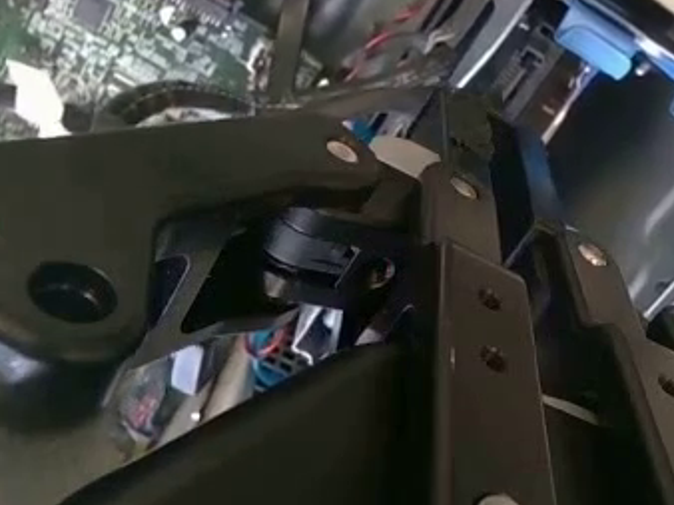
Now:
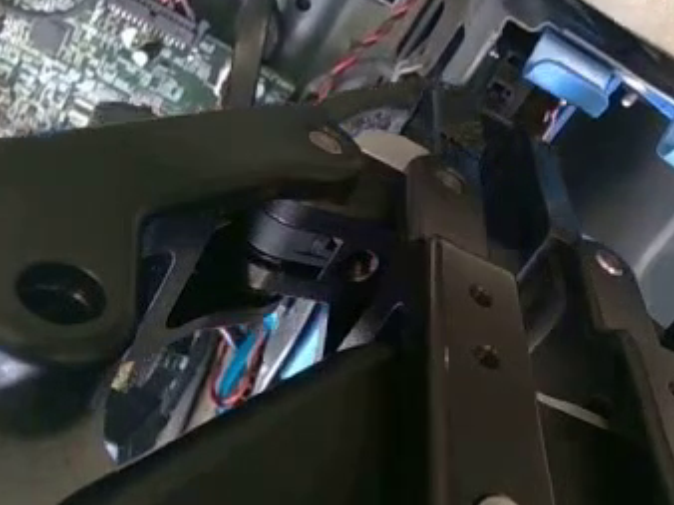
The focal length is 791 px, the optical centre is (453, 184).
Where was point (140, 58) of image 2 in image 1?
[178, 35]
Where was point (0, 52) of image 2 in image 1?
[45, 28]
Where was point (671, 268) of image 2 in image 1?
out of view
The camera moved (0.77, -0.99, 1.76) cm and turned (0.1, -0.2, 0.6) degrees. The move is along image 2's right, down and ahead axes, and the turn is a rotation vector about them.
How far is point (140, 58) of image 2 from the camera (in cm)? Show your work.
In image 1: (178, 35)
Lens distortion: small
With the camera's turn undone = (178, 35) rotated by (-0.1, 0.2, -0.6) degrees = (180, 39)
Disparity in x = 180 - 140 = 40 px
Pixels from centre = 180 - 453 = -273 px
Depth = (focal length * move right - pixels from centre * move ahead) / disparity = (791 * 0.77 - (-273) * 1.76) / 40 = (609.07 - (-480.48)) / 40 = 1089.55 / 40 = 27.2 cm
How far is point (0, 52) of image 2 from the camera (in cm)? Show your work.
In image 1: (45, 28)
Lens distortion: small
With the camera's turn undone = (45, 28) rotated by (-0.1, 0.2, -0.6) degrees = (47, 34)
Disparity in x = 47 - 0 = 47 px
Pixels from centre = 47 - 453 = -406 px
Depth = (focal length * move right - pixels from centre * move ahead) / disparity = (791 * 0.77 - (-406) * 1.76) / 47 = (609.07 - (-714.56)) / 47 = 1323.63 / 47 = 28.2 cm
